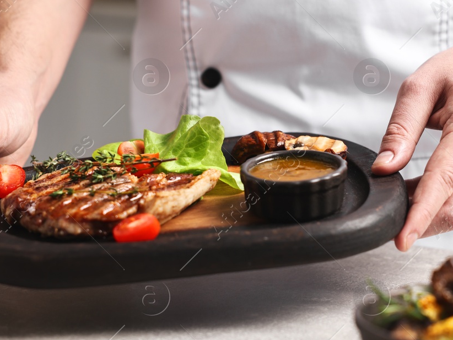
How long is the black sauce bowl from one end to the other, in cm?
7.3 centimeters

Figure out the length of the grilled steak. Report lengths in cm.
16.0 centimeters

What depth does the camera see the dark oval wooden platter at, in cm?
86.7 centimeters

Where along the depth axis is the black sauce bowl, counting from the camera, in cm?
89.2 centimeters

